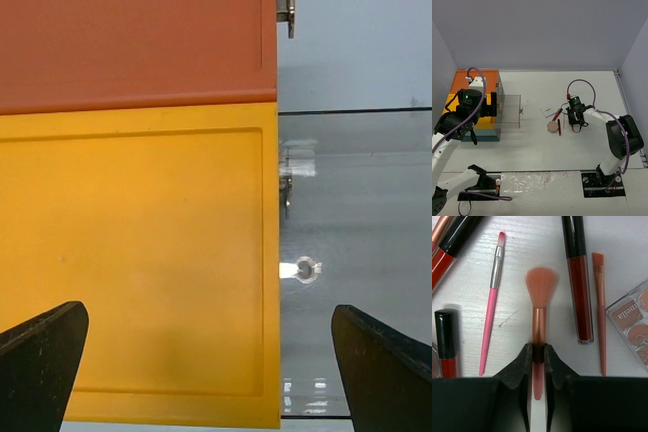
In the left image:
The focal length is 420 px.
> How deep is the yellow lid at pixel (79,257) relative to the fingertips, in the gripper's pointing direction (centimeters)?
5.8 centimeters more.
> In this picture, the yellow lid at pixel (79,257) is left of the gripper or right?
Easy: left.
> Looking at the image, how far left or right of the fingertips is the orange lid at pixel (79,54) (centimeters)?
Maybe 7.7 centimeters left.
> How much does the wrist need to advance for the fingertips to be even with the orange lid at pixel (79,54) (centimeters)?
It's 15.7 centimeters.
